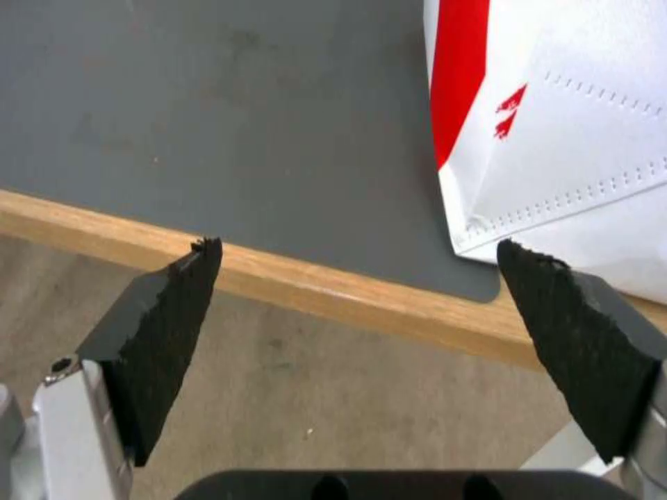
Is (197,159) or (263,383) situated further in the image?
(263,383)

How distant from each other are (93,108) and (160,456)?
75.6 centimetres

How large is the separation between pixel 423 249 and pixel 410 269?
1.9 cm

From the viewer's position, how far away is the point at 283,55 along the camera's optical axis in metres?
0.359

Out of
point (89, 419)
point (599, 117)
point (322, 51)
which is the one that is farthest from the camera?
point (322, 51)

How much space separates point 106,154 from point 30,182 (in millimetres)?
49

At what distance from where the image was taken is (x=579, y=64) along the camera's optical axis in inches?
6.06

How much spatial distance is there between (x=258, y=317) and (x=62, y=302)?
566 mm

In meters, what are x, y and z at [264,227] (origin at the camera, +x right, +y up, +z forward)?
(-0.050, 0.012, 0.242)

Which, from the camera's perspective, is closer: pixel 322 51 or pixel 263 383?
pixel 322 51

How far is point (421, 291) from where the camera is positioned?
22.5cm

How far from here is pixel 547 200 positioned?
0.620ft

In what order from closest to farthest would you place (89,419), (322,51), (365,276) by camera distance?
(89,419) < (365,276) < (322,51)

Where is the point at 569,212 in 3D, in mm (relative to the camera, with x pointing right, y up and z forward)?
(132, 15, 189)

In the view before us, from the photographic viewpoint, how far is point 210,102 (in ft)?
1.001

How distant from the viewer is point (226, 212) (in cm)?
24.5

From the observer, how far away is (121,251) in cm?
22.8

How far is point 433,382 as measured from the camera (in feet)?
3.260

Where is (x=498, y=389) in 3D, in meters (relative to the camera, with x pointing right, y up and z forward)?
(0.493, -0.316, 1.013)

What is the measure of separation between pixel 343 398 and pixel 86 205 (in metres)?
0.805

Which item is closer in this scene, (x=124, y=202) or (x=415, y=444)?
(x=124, y=202)

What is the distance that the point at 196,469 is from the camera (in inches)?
32.31

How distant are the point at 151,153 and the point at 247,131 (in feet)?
0.250
